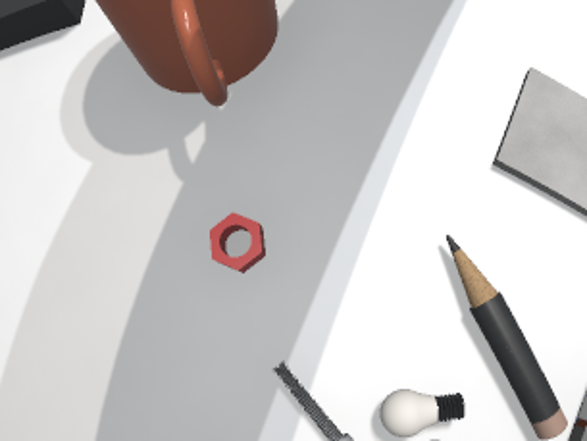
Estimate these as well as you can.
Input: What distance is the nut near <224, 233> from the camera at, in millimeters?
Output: I'd estimate 232mm.
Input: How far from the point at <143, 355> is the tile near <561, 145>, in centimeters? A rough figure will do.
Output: 26cm or so.
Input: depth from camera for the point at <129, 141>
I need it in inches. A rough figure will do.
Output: Estimated at 10in.
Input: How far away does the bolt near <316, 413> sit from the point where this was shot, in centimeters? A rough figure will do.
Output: About 21cm from the camera.
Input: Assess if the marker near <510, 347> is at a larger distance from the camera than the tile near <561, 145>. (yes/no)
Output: no
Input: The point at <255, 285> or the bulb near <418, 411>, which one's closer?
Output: The bulb near <418, 411> is nearer.
